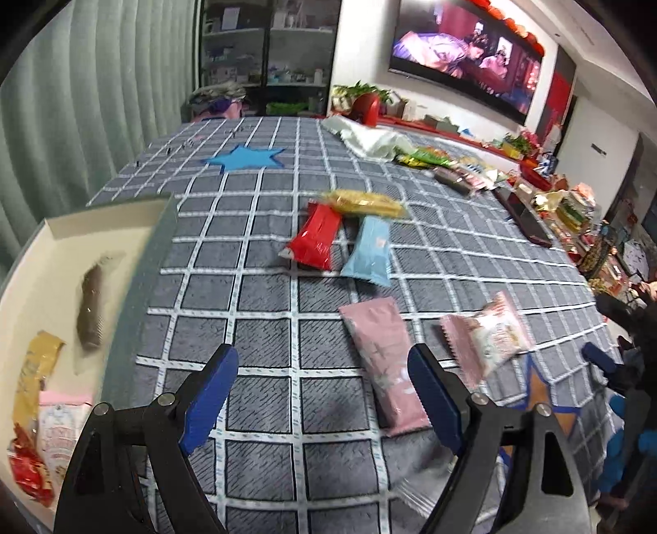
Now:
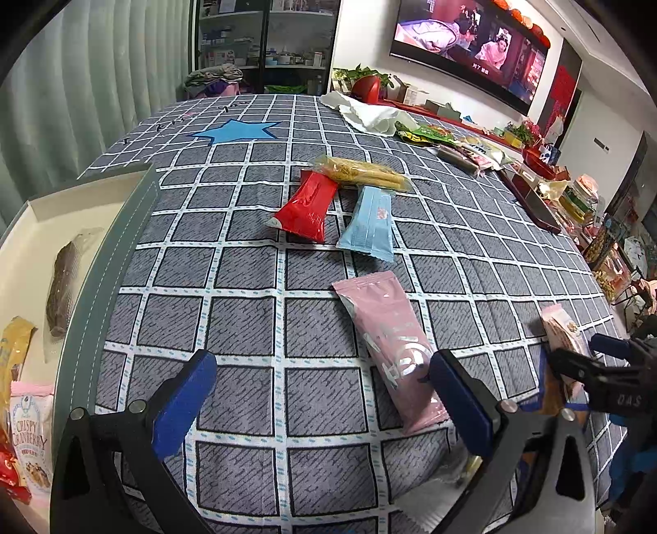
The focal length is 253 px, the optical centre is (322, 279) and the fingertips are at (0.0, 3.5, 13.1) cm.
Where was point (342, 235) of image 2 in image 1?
[346, 263]
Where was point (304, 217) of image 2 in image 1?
[313, 248]
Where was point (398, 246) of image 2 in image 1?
[395, 271]
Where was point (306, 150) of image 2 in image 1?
[312, 180]
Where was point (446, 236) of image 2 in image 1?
[440, 259]
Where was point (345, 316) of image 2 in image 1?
[349, 334]
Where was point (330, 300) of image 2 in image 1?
[337, 321]
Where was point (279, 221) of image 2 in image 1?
[291, 252]
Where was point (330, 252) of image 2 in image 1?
[336, 278]
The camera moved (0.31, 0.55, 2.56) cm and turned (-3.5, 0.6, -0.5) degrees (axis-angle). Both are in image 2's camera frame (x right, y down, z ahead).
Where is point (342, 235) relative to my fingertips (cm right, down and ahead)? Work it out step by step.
Match in image 1: (346, 263)
Lens distortion: small
Without the rotation = (346, 263) rotated by (3.5, -0.6, 0.5) degrees = (344, 248)
Disparity in y = 248 − 235 = 13 px
Pixels from centre = 248 − 279 = -31 px
Depth = (focal length × move down − pixels from centre × move ahead) ÷ disparity = (253 × 0.55 − (-31) × 2.56) ÷ 13 = (139.15 − (-79.36)) ÷ 13 = 218.51 ÷ 13 = 16.8 cm
Right of the camera = (x − centre x) × depth ÷ focal length = (342 − 322) × 16.8 ÷ 253 = 1.3 cm
Down from the camera = (y − centre y) × depth ÷ focal length = (235 − 279) × 16.8 ÷ 253 = -2.9 cm
Offset = (right, down, depth) − fingertips = (1.3, -2.9, 16.8) − (0.0, 3.5, 13.1) = (1.3, -6.4, 3.7) cm
Is that point where the fingertips would close? no
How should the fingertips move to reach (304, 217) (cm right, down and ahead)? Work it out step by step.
Match in image 1: (313, 248)
Lens distortion: too large to triangulate
Estimated depth ≈ 15.6 cm
Right of the camera = (x − centre x) × depth ÷ focal length = (304 − 322) × 15.6 ÷ 253 = -1.1 cm
Down from the camera = (y − centre y) × depth ÷ focal length = (217 − 279) × 15.6 ÷ 253 = -3.8 cm
Offset = (right, down, depth) − fingertips = (-1.1, -3.8, 15.6) − (0.0, 3.5, 13.1) = (-1.1, -7.3, 2.5) cm
Is that point where the fingertips would close? no
